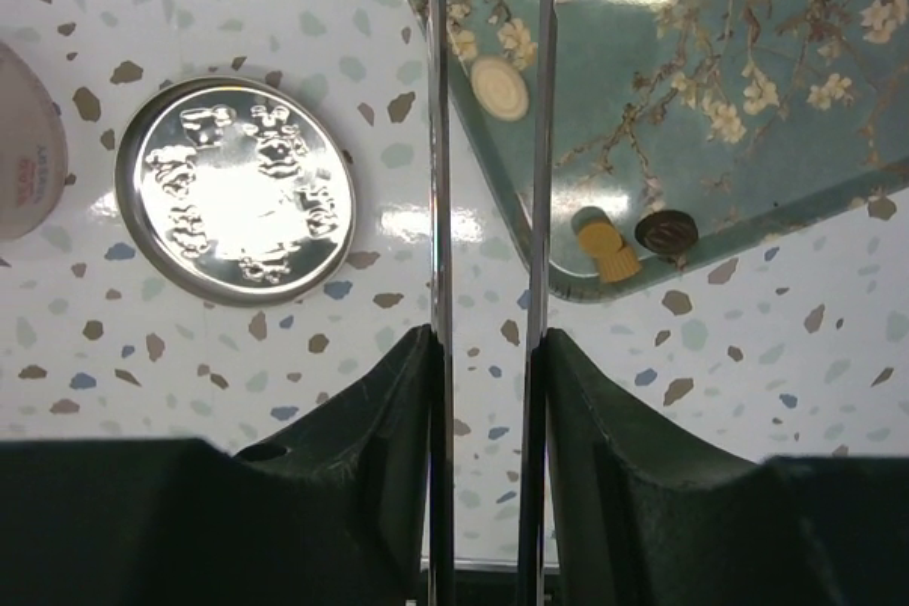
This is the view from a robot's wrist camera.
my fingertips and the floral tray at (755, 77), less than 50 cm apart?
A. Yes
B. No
A
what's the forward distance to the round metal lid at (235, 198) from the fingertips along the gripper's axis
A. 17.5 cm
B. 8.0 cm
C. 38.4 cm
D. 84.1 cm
A
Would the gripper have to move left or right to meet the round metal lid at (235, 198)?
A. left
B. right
A
